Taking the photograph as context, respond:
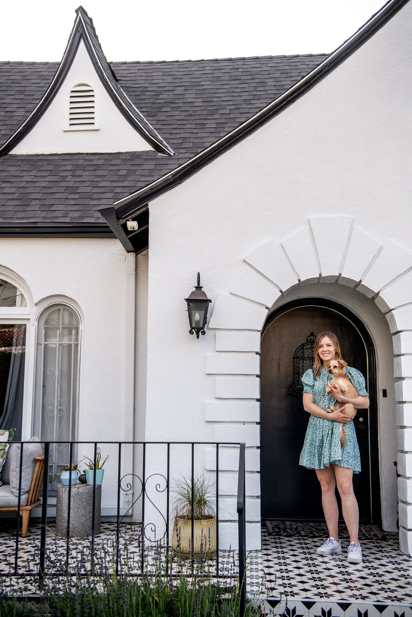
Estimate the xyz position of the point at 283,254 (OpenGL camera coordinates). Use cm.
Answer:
(72, 50, -466)

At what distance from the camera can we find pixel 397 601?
3348 millimetres

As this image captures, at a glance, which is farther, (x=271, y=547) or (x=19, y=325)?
(x=19, y=325)

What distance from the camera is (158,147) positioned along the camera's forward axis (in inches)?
264

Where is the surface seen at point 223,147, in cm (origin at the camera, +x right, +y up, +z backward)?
(16, 150, -468)

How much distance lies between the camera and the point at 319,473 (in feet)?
14.4

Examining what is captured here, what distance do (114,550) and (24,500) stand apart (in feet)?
5.07

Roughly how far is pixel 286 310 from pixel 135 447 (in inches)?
87.3

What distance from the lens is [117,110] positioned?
23.0 ft

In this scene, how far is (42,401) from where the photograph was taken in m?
5.78

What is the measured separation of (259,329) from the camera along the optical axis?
4621 mm

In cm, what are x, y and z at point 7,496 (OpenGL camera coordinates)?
(-193, -184, -490)

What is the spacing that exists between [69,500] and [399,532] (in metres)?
2.88

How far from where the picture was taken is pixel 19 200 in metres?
5.98

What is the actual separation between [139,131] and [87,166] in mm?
891

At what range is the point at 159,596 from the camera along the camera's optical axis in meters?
3.04

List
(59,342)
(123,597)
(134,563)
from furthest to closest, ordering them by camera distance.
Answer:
(59,342) > (134,563) > (123,597)

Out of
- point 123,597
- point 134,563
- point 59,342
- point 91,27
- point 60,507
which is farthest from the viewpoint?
point 91,27

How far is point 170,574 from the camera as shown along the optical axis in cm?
313

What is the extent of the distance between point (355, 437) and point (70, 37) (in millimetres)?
6740

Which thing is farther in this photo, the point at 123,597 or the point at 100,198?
the point at 100,198

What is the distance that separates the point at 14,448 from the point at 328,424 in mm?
3163
